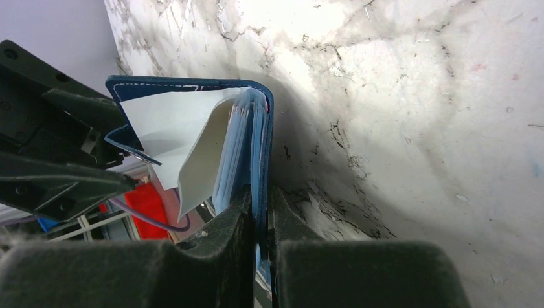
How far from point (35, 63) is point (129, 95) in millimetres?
126

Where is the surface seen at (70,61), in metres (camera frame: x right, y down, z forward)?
(-0.434, -0.200, 0.601)

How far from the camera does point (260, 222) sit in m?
0.118

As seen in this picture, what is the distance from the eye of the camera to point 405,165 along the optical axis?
0.343 feet

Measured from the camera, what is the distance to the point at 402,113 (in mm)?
99

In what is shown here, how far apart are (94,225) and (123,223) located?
25.3cm

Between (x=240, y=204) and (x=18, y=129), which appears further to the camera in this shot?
(x=18, y=129)

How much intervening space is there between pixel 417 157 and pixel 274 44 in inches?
3.56

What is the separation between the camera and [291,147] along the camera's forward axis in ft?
0.537

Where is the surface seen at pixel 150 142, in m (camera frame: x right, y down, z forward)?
(-0.068, -0.006, 0.157)

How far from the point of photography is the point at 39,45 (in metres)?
0.560

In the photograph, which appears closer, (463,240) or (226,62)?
(463,240)

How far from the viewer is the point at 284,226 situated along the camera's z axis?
0.088m

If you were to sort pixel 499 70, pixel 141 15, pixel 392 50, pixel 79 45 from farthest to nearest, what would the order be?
pixel 79 45, pixel 141 15, pixel 392 50, pixel 499 70

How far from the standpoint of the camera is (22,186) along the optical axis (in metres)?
0.197

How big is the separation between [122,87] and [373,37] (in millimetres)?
119

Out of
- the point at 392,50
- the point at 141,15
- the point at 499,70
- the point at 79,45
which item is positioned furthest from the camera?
the point at 79,45

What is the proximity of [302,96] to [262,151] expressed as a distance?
0.038m

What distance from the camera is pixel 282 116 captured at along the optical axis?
0.161 metres

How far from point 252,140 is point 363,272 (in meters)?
0.102

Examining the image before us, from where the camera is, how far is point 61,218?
21.5 cm

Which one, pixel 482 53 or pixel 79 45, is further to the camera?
pixel 79 45

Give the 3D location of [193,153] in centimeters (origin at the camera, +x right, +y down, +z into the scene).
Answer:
(-4.3, 0.0, 15.2)
